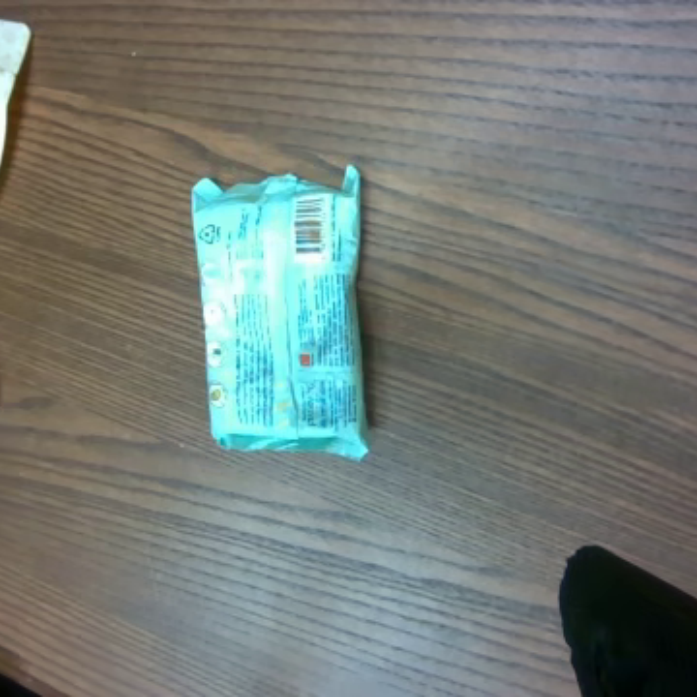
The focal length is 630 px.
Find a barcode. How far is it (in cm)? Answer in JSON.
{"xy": [308, 210], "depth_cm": 26.8}
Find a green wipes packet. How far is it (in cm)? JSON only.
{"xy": [277, 235], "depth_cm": 27.3}
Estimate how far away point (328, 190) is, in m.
0.273
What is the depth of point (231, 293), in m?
0.286
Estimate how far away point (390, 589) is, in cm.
31.4
